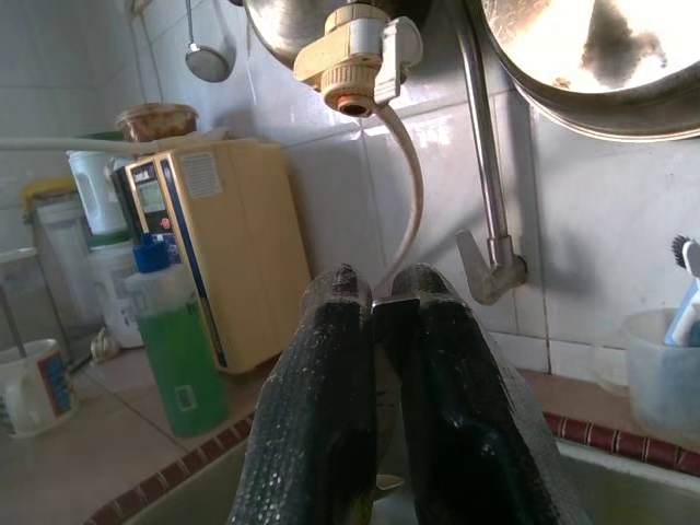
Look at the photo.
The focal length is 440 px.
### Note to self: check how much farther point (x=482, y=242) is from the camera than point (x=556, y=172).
That's about 6.2 centimetres.

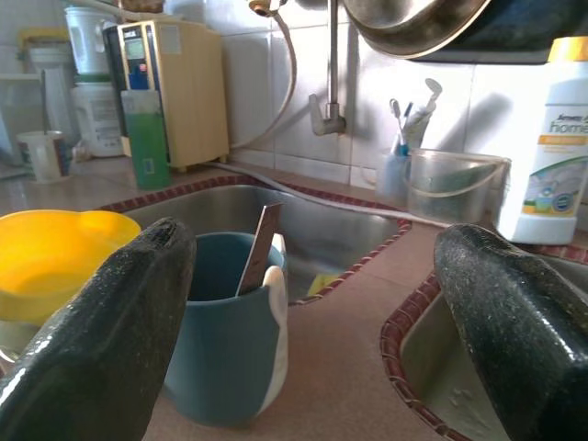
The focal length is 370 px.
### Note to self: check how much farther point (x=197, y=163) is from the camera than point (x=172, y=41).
That's about 12.6 centimetres.

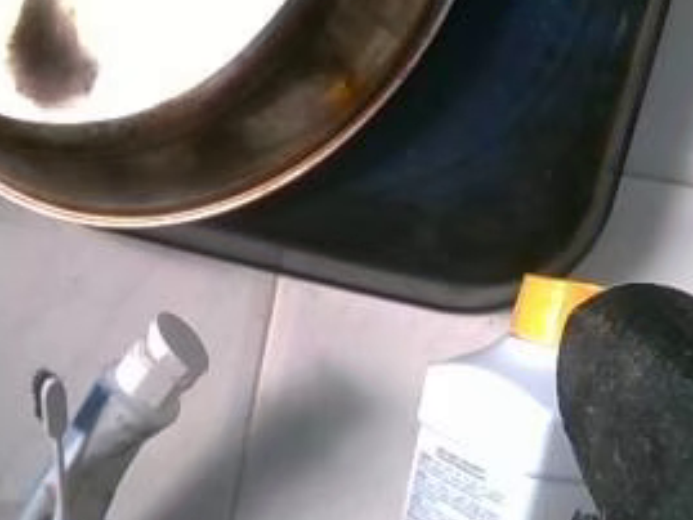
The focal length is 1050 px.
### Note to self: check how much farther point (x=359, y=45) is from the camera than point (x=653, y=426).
That's about 28.9 centimetres.

